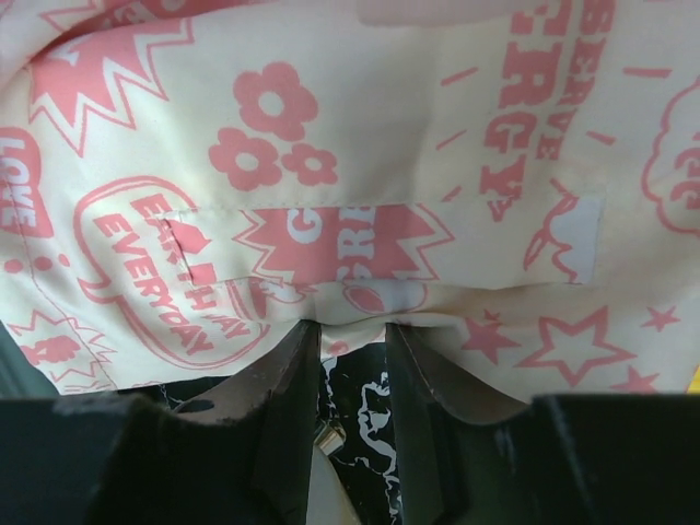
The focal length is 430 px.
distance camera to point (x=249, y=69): 10 cm
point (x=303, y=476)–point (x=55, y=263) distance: 9 cm
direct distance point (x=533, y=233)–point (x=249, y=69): 8 cm
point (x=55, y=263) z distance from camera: 12 cm
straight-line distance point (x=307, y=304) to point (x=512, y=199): 6 cm
